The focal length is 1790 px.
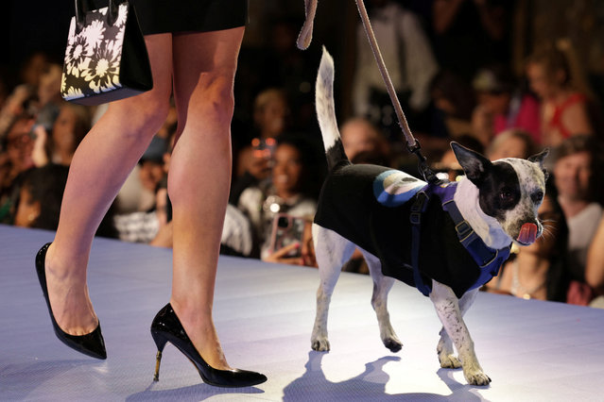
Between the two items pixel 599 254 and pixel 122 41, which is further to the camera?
pixel 599 254

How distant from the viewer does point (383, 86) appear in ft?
28.3

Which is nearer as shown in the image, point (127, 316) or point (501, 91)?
point (127, 316)

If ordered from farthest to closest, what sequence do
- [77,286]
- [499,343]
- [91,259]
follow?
[91,259]
[499,343]
[77,286]

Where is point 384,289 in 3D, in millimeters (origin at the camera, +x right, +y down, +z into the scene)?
(251, 270, 5457)

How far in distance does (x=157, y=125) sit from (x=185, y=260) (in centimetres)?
35

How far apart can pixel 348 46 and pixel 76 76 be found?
4888 mm

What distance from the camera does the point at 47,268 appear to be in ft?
14.9

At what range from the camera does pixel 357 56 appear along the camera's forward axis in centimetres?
875

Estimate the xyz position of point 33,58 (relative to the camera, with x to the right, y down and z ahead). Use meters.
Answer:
(-1.77, -0.94, 11.80)

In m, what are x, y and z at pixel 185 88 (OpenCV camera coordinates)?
(-0.27, -0.26, 4.16)

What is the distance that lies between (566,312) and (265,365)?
2.07m

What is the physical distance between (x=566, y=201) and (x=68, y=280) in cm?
329

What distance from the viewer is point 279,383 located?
14.5 ft

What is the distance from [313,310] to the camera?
20.9ft

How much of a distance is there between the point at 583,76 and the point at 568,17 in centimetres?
27

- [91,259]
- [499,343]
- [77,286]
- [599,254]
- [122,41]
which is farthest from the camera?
[91,259]

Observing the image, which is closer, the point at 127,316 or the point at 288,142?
the point at 127,316

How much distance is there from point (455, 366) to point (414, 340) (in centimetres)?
71

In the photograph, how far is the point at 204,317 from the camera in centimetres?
408

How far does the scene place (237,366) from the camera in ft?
15.7

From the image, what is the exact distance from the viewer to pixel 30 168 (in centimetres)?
1152

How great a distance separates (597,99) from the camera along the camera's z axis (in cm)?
724
